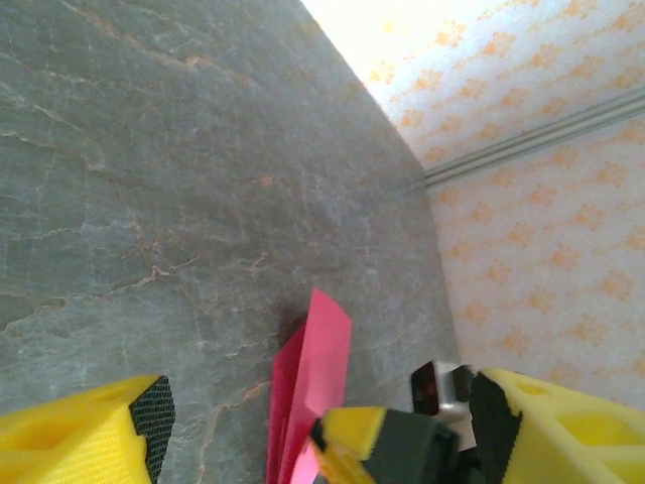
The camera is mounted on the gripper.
end effector to the pink paper at pixel (309, 367) axial (metres)	0.160
the pink paper at pixel (309, 367) left-right offset (metres)	0.010 to the left
